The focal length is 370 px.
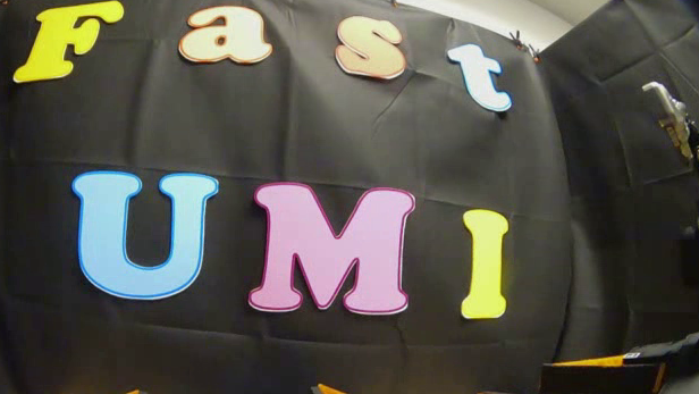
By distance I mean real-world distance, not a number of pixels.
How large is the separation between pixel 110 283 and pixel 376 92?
829 millimetres

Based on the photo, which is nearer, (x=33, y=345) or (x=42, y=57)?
(x=33, y=345)

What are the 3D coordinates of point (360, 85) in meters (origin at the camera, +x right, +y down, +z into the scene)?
(0.044, -0.323, 0.908)

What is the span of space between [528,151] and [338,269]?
74.4 cm

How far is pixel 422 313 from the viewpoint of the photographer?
83.0 cm

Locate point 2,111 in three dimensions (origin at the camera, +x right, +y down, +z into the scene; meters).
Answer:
(-0.866, -0.308, 0.606)

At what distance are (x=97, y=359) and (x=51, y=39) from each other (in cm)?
101.0

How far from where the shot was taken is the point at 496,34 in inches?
45.29

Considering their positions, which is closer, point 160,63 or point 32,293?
point 32,293

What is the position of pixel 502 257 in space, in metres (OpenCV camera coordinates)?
(0.434, 0.166, 0.936)

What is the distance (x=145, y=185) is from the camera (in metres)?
0.698

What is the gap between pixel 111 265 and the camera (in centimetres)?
63.7

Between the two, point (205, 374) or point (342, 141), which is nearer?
point (205, 374)

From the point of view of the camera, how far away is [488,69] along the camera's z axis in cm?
107.9

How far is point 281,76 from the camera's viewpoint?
85.2cm

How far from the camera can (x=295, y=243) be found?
76.9 cm

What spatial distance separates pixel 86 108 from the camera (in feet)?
2.250

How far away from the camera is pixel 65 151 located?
2.132 ft

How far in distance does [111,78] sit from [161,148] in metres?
0.269

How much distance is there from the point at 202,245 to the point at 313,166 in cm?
32.0

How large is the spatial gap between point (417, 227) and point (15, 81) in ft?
3.785
